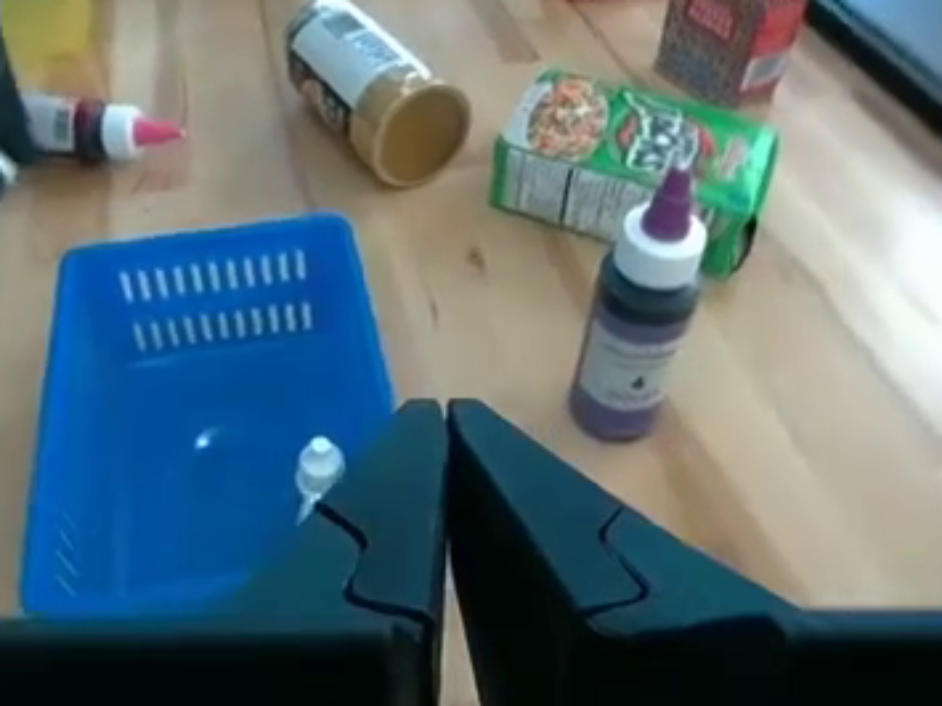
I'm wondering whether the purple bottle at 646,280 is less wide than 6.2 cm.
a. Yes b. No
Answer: a
